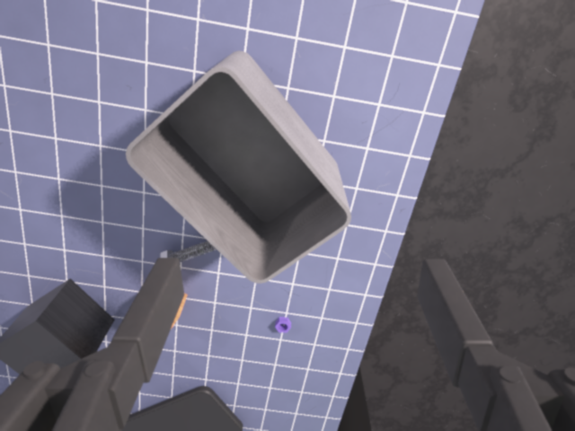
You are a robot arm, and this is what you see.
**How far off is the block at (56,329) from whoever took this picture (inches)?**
13.1

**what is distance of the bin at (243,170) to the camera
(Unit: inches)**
12.6

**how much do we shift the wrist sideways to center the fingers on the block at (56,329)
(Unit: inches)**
left 7.6

